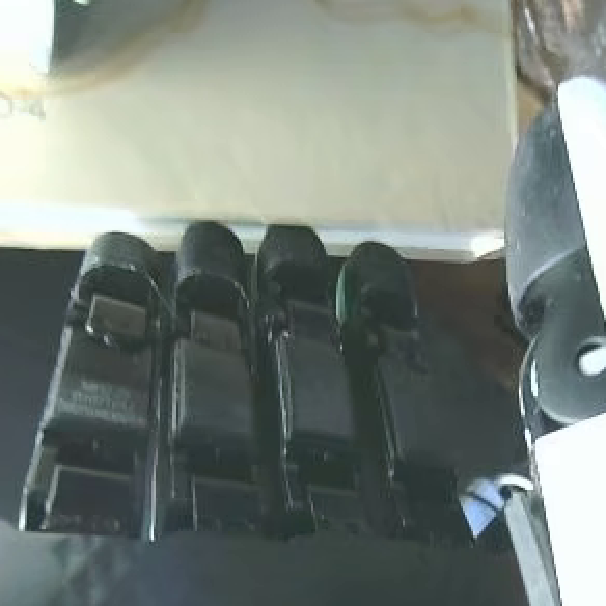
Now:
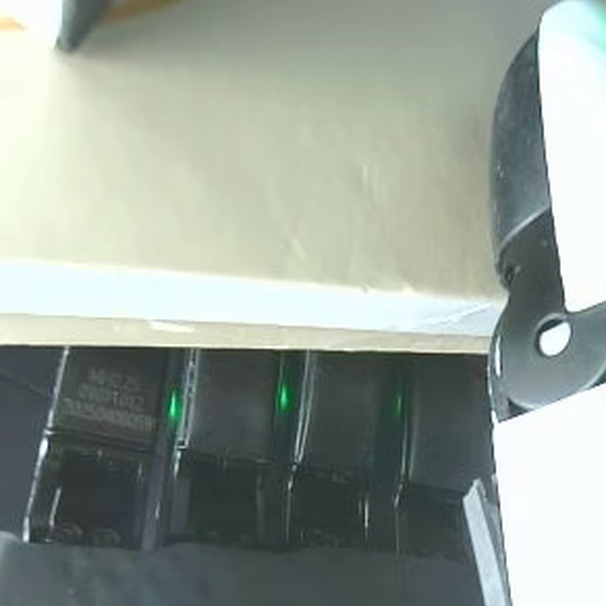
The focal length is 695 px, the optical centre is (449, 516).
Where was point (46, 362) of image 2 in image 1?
[22, 320]
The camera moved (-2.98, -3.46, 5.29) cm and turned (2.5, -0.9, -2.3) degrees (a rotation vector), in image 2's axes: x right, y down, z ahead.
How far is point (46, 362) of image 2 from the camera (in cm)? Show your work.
Same point in image 1: (22, 320)
Lens distortion: too large to triangulate
Depth by eye ≈ 55.6 cm
